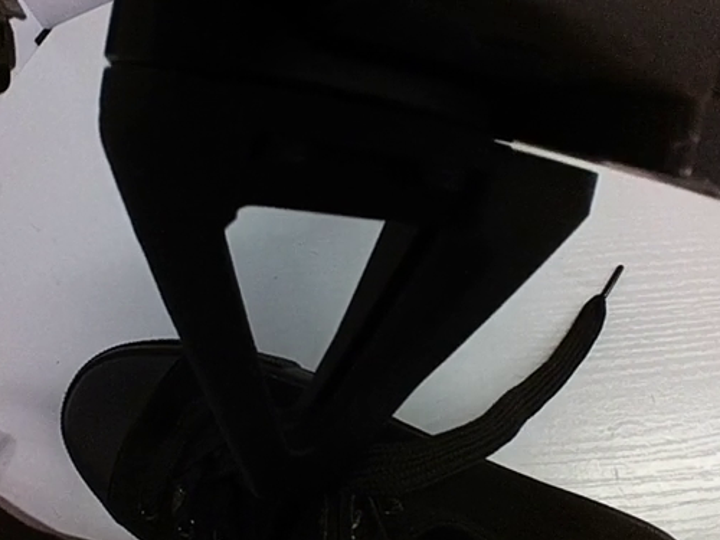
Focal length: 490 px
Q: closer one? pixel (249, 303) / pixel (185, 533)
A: Pixel (185, 533)
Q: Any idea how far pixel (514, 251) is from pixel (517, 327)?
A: Roughly 13.7 cm
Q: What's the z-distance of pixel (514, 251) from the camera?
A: Roughly 6.5 cm
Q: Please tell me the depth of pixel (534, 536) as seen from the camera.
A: Roughly 11.7 cm
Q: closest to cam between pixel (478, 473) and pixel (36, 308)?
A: Pixel (478, 473)
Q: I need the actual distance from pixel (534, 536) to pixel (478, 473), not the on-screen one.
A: Roughly 2.6 cm
